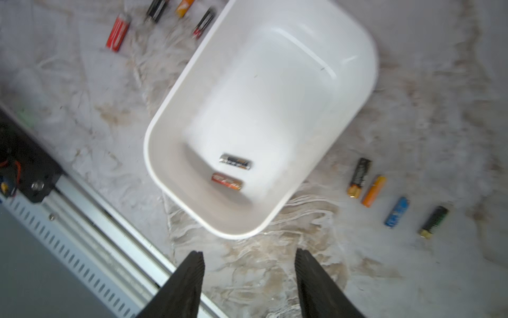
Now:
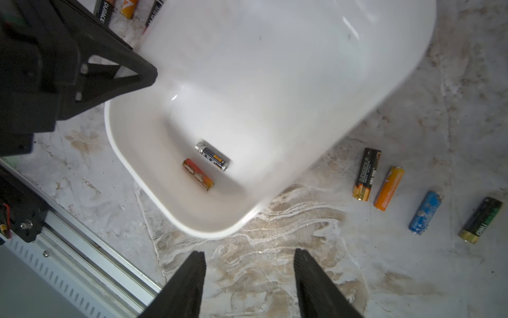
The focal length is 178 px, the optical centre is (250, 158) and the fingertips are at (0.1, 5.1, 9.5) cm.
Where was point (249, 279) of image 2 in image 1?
[252, 256]
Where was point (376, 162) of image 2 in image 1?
[367, 169]
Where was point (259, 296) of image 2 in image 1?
[258, 272]
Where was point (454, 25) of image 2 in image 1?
[429, 80]
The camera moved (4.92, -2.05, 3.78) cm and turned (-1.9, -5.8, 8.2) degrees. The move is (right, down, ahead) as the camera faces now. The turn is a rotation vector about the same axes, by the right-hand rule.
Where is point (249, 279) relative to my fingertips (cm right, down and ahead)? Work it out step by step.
Same point in image 1: (252, 256)
Lens distortion: small
Corrected for the turn = (252, 256) rotated by (1.9, 5.8, -8.2) degrees = (283, 247)
Parallax in x = 283 - 249 = 34 px
Pixels from centre = 283 - 250 = 33 px
Depth = (focal length * move right - pixels from centre * move ahead) / parallax = (178 * 4.92 - 33 * 3.78) / 34 = (875.76 - 124.74) / 34 = 751.02 / 34 = 22.1 cm
Right of the camera ~ 0.0 cm
Down from the camera ~ 14.0 cm
From the fingertips = (right, down, depth) - fingertips = (0.0, 14.0, 22.1) - (0.1, 5.1, 9.5) = (-0.1, 8.9, 12.6) cm
Would closing now pinch that exact spot? no
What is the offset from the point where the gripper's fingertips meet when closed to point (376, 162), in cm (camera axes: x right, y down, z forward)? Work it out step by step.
Same point in image 1: (367, 169)
Lens distortion: small
Corrected for the turn = (367, 169) rotated by (1.9, 5.8, -8.2) degrees = (395, 144)
Parallax in x = 395 - 376 = 19 px
Pixels from centre = 395 - 250 = 145 px
Depth = (focal length * move right - pixels from centre * move ahead) / parallax = (178 * 4.92 - 145 * 3.78) / 19 = (875.76 - 548.1) / 19 = 327.66 / 19 = 17.2 cm
Right of the camera = (x - centre x) * depth / focal length = (376 - 250) * 17.2 / 178 = 12.2 cm
Down from the camera = (y - centre y) * depth / focal length = (162 - 158) * 17.2 / 178 = 0.4 cm
From the fingertips = (right, down, depth) - fingertips = (12.2, 0.4, 17.2) - (0.1, 5.1, 9.5) = (12.1, -4.7, 7.7) cm
Would closing now pinch that exact spot? no
